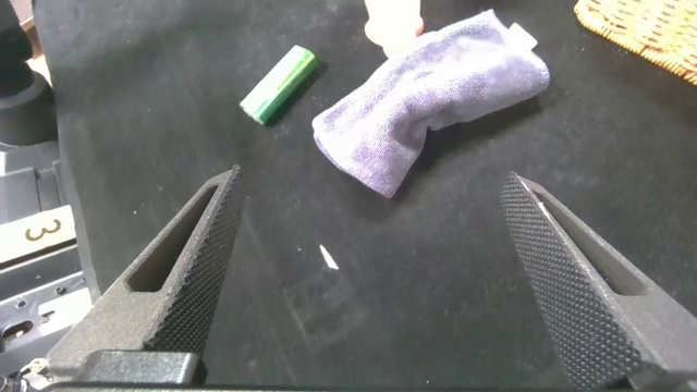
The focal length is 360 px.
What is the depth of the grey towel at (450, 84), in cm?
26.8
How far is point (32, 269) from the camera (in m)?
0.384
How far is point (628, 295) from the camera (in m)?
0.076
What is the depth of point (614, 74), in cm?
25.9
